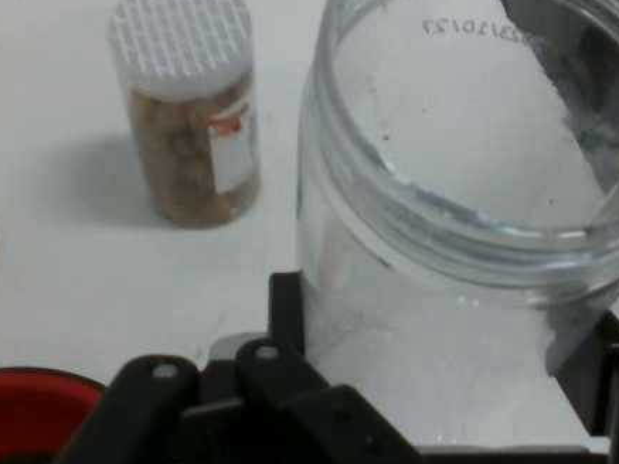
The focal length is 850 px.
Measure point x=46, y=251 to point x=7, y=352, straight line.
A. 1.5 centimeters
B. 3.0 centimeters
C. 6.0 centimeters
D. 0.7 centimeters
C
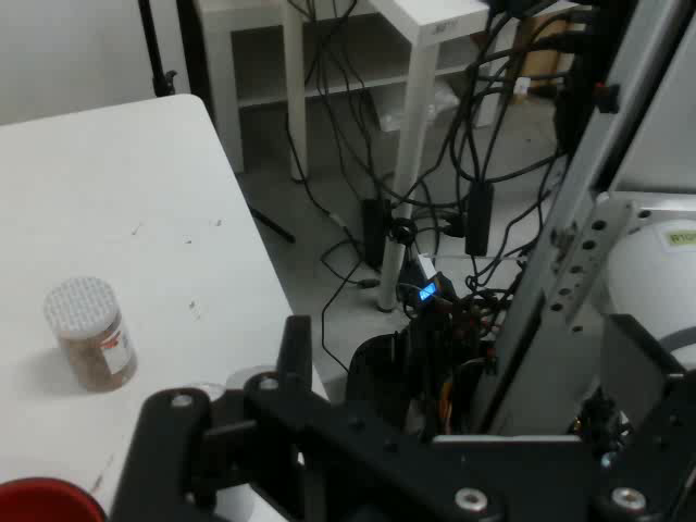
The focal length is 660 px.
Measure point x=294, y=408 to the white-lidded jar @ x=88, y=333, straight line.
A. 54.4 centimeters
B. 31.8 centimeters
A
